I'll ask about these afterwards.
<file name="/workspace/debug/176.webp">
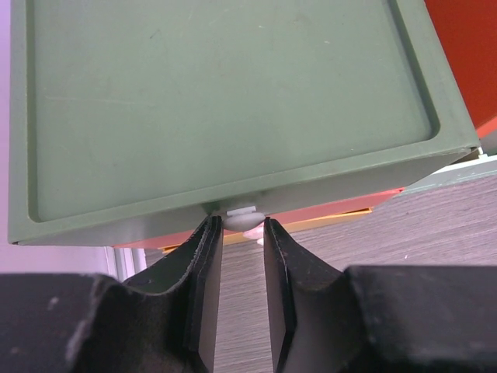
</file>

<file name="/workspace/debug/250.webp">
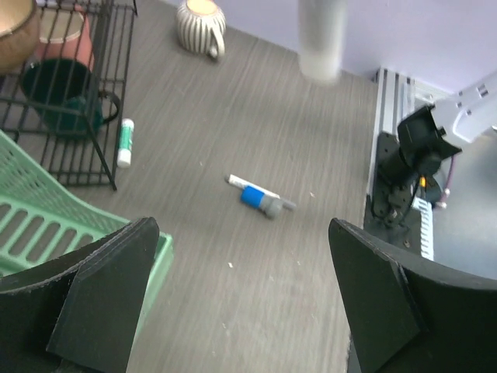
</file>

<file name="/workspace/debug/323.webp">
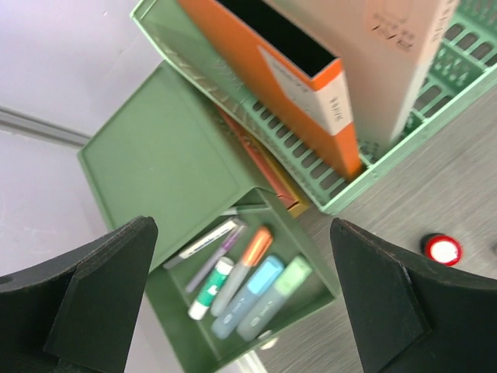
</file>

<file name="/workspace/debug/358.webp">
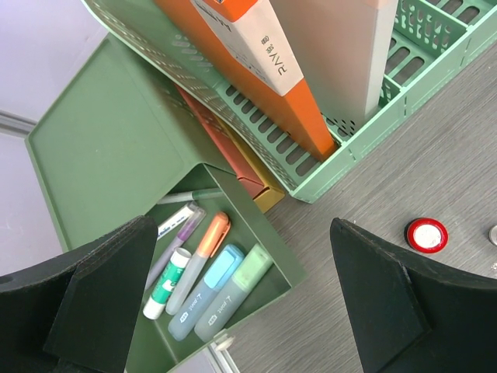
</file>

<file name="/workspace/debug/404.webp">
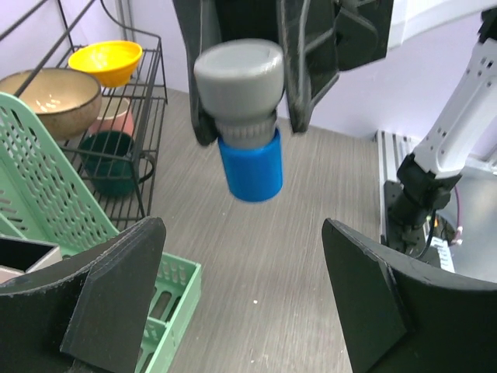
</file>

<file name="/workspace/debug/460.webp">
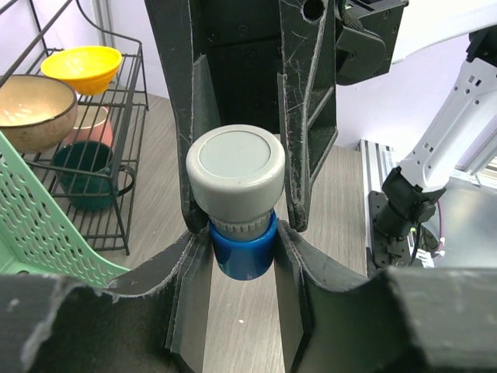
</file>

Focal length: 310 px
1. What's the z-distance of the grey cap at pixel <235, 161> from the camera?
Close to 96 mm.
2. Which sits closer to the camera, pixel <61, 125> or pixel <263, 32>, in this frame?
Pixel <263, 32> sits closer.
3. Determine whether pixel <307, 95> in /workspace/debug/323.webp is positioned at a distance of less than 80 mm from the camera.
No
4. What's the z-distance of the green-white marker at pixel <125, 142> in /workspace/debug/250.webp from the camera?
473 mm, roughly.
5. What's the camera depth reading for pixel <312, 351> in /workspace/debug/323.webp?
Looks like 456 mm.
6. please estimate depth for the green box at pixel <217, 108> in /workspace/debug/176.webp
Looks like 126 mm.
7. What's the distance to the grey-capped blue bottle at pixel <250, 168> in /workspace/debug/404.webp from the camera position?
127 mm.
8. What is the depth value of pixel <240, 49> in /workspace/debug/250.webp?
Somewhere near 660 mm.
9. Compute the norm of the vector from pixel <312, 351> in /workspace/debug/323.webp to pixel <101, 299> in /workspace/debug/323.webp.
About 441 mm apart.
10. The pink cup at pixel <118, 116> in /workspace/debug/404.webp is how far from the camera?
Looks like 538 mm.
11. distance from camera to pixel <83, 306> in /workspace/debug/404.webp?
Approximately 75 mm.
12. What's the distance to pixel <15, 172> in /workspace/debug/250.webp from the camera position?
It's roughly 319 mm from the lens.
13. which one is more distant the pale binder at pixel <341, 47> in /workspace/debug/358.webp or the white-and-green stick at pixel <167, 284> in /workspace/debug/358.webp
The white-and-green stick is further.
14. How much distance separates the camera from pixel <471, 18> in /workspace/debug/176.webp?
I'd estimate 176 mm.
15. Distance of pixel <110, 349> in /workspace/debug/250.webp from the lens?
Approximately 99 mm.
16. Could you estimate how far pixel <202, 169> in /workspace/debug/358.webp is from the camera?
Pixel <202, 169> in /workspace/debug/358.webp sits about 325 mm away.
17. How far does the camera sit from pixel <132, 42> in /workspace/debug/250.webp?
The depth is 604 mm.
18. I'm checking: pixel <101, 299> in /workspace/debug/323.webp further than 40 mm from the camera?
Yes
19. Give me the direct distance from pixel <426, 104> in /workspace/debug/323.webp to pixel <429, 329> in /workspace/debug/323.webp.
Just about 448 mm.
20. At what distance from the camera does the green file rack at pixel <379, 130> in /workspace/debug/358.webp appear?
The camera is 359 mm from the green file rack at pixel <379, 130> in /workspace/debug/358.webp.
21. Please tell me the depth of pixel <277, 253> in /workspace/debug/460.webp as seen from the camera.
Pixel <277, 253> in /workspace/debug/460.webp sits about 120 mm away.
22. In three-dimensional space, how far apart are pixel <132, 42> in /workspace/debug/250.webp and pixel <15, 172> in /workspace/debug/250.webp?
Best guess: 397 mm.
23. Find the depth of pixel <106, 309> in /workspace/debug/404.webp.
Around 88 mm.
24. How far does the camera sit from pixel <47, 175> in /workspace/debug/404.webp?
I'd say 347 mm.
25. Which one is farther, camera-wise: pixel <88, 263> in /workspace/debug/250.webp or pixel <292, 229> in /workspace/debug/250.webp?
Pixel <292, 229> in /workspace/debug/250.webp is more distant.
